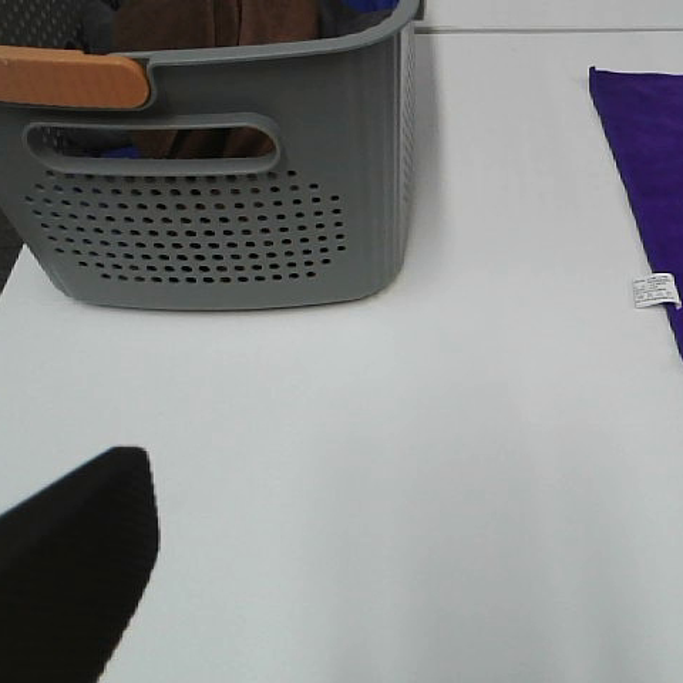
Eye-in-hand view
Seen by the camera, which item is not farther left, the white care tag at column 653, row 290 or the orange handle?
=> The white care tag.
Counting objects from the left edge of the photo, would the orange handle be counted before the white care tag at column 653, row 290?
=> Yes.
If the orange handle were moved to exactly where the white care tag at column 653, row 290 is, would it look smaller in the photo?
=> Yes.
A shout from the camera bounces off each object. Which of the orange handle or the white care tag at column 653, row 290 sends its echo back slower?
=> The white care tag.
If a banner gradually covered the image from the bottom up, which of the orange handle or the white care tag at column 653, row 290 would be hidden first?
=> The white care tag.
